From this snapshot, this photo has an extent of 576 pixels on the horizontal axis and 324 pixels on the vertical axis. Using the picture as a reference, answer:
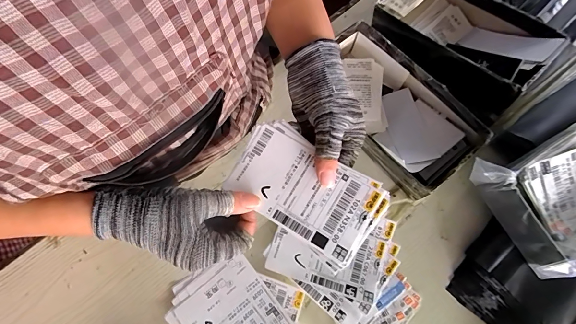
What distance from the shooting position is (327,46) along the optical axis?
288 millimetres

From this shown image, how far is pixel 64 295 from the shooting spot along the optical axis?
36.7 centimetres

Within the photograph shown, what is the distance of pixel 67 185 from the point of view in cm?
23.8

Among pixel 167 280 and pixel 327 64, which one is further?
pixel 167 280

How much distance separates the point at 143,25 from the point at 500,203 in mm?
377

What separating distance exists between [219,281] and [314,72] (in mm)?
257

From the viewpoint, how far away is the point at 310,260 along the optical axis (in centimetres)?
37.3

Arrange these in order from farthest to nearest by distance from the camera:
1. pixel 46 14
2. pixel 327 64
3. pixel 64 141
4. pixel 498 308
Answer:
pixel 498 308 → pixel 327 64 → pixel 64 141 → pixel 46 14

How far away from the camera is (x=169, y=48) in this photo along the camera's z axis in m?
0.21

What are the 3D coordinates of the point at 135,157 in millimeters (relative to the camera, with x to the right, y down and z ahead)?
(-113, -3, 238)

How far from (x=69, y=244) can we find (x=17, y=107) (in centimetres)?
27.2

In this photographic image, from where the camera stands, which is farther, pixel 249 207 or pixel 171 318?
pixel 171 318

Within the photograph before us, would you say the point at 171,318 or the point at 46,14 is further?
the point at 171,318

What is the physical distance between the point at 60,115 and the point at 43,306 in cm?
29.6

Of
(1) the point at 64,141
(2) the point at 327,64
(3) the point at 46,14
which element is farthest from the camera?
(2) the point at 327,64

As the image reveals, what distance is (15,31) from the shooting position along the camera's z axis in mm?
157

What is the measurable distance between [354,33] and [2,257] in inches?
29.70

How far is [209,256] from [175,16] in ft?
0.60

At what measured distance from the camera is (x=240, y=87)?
303 mm

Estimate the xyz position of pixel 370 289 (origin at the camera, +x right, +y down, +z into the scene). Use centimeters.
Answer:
(9.4, 14.6, 36.5)

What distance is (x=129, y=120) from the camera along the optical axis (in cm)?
22.7

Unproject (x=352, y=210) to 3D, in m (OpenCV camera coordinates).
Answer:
(0.059, 0.044, 0.293)

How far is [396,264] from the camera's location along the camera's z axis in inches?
14.77
